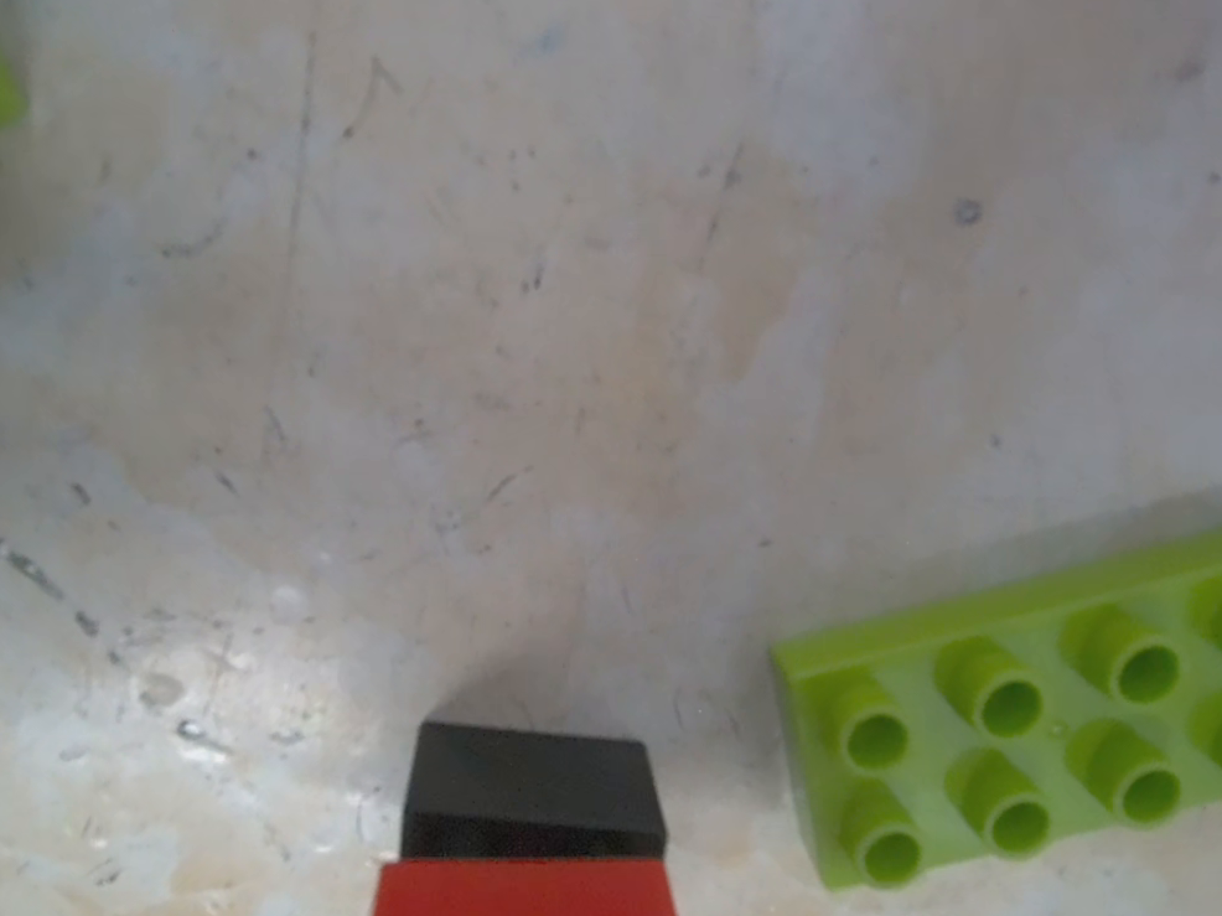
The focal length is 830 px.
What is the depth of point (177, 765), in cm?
11.6
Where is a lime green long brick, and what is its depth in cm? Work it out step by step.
Pixel: (1006, 719)
Edges: (1033, 580), (1093, 828)
Size in pixels = √((1093 − 1033)² + (828 − 580)²) = 255 px
True size ≈ 3.2 cm
Distance = focal length × true size ÷ size in pixels = 830 × 3.2 ÷ 255 = 10.4 cm
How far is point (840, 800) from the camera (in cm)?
10.9
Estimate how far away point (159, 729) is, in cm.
11.5
